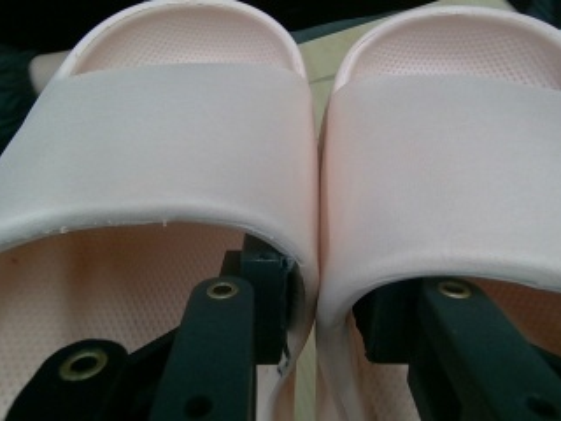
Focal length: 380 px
Depth of the surface at (339, 246) from the viewer? Answer: around 0.085 m
From where this photo was taken, how far away is the surface at (20, 223)? Answer: around 0.075 m
Next, the distance between the surface at (458, 137) and the surface at (426, 127). Answer: around 0.008 m
Tell me the distance from the viewpoint to the surface at (458, 137). Answer: around 0.086 m
depth of the surface at (549, 199) Answer: around 0.075 m
does the camera sit more than 0.1 m from the surface at (251, 192)
Answer yes or no. Answer: no
Please report the distance between the lens and the surface at (426, 127). Answer: around 0.090 m
